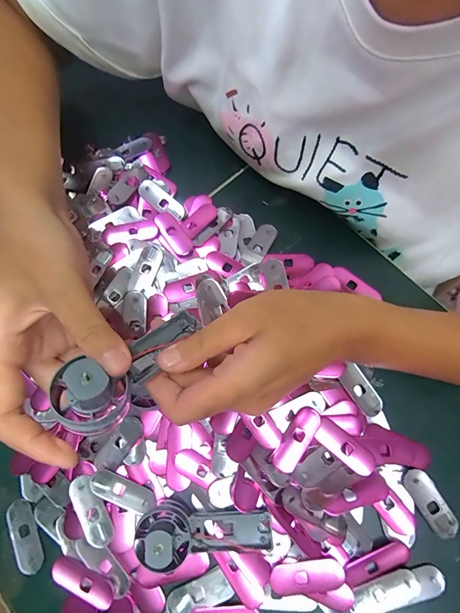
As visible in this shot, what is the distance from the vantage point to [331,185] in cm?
26.5

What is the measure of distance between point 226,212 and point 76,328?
189 mm

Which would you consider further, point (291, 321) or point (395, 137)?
point (395, 137)

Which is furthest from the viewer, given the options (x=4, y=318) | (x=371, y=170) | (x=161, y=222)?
(x=161, y=222)

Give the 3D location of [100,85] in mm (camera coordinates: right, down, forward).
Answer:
(-126, -213, 323)

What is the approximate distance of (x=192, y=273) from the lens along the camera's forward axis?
0.956 ft

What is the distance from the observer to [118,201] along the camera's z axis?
1.005ft

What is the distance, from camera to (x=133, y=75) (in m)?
0.313

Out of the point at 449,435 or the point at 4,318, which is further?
the point at 449,435

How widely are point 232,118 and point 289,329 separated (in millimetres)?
193

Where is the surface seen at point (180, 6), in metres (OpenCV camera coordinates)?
(-0.034, -0.202, 0.228)

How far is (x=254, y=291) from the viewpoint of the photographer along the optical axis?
0.281 m

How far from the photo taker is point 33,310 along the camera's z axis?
17.1 cm

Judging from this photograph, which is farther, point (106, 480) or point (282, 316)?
point (106, 480)

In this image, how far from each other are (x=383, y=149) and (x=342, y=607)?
12.08 inches

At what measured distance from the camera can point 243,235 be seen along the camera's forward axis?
1.013 feet

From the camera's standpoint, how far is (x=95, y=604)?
215 millimetres

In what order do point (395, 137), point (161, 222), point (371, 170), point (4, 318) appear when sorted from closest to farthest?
point (4, 318)
point (395, 137)
point (371, 170)
point (161, 222)

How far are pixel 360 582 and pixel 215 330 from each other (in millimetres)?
203

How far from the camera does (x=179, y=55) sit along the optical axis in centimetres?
26.5

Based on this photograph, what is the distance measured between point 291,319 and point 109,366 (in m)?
0.099

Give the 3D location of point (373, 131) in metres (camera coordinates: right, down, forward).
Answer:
(0.093, -0.113, 0.221)

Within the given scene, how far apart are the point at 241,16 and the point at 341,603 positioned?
1.256ft
